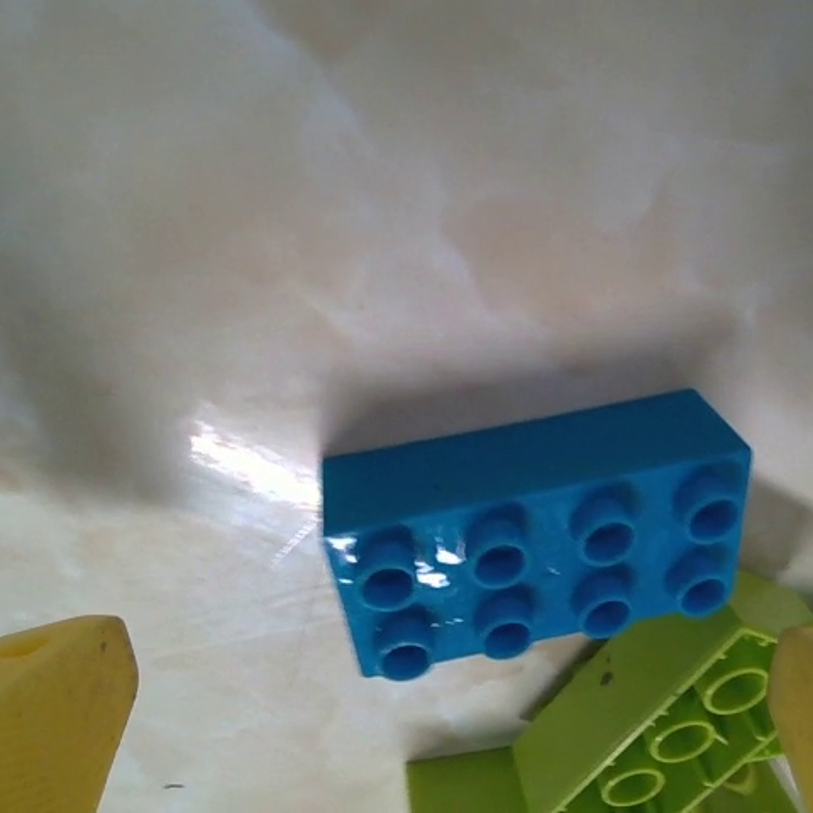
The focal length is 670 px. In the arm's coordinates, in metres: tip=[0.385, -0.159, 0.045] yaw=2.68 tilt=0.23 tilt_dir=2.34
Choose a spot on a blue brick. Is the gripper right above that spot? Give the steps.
Blue brick: pixel (536, 534)
Going straight down, the gripper lands at: (437, 594)
Gap right in the image: about 0.015 m
Gap up in the image: about 0.010 m
Image right, in the arm's axes = (cos(yaw), sin(yaw)) = (cos(2.68), sin(2.68)) = (-0.895, 0.445)
Image up, in the arm's axes = (-sin(yaw), cos(yaw)) = (-0.445, -0.895)
Move = gap right * image right + gap up * image up = 0.015 * (-0.895, 0.445) + 0.010 * (-0.445, -0.895) = (-0.018, -0.002) m
Target = tip + move = (0.385, -0.159) + (-0.018, -0.002) = (0.367, -0.161) m
Distance to move = sqrt((-0.018)^2 + (-0.002)^2) = 0.018 m
Lined up (within 0.02 m)? 0.018 < 0.02, so yes
